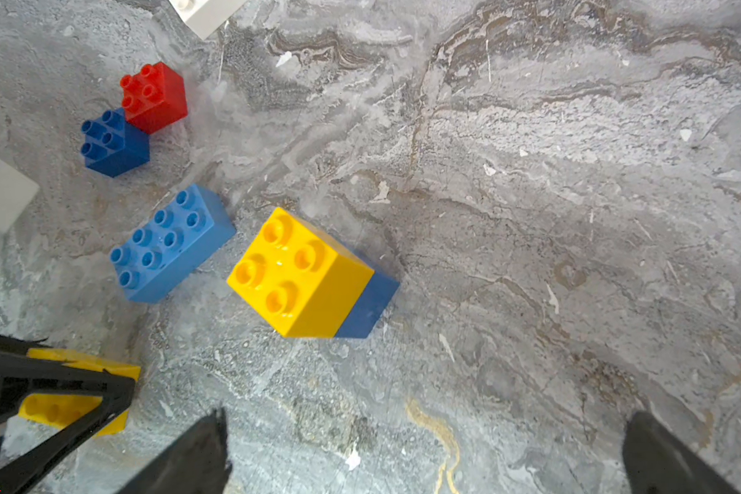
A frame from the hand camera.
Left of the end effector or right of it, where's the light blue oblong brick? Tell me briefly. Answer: My answer: left.
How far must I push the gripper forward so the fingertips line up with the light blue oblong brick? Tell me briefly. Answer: Close to 0.14 m.
